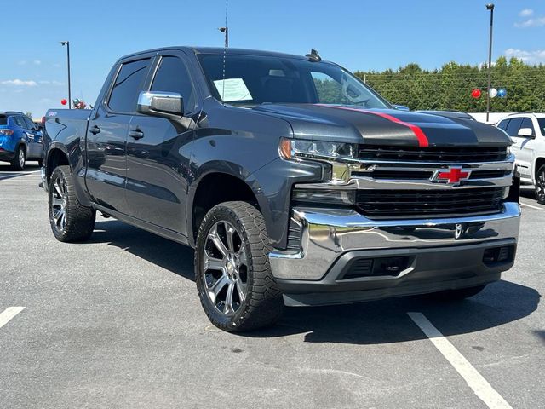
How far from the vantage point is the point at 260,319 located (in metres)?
4.05

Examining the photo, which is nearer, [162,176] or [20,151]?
[162,176]

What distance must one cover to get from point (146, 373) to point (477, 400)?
69.9 inches

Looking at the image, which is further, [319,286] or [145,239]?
[145,239]

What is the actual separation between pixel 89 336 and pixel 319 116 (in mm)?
2060

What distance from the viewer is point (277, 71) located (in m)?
5.23

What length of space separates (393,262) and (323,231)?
1.64ft

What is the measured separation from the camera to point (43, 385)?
11.1ft

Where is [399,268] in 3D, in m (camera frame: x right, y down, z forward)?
(0.75, 0.38, 3.76)

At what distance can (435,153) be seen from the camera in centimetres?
382

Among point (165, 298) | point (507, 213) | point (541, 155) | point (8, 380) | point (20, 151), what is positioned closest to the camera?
point (8, 380)

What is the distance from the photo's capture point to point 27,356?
12.5 feet

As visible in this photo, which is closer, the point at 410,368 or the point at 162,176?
the point at 410,368

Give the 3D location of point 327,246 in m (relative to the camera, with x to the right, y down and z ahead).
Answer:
(0.31, 0.24, 3.56)

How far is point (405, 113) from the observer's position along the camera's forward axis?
4332 millimetres

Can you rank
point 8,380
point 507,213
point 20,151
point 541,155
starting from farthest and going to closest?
point 20,151 > point 541,155 > point 507,213 > point 8,380

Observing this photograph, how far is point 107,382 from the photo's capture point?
344cm

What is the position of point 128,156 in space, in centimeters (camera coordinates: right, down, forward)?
(-123, -41, 545)

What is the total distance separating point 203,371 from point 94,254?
139 inches

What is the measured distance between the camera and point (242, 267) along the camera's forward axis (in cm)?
414

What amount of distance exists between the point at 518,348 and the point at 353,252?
1.38 meters

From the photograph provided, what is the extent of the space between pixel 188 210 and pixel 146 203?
2.50 ft

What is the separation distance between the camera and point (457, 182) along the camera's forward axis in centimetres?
392
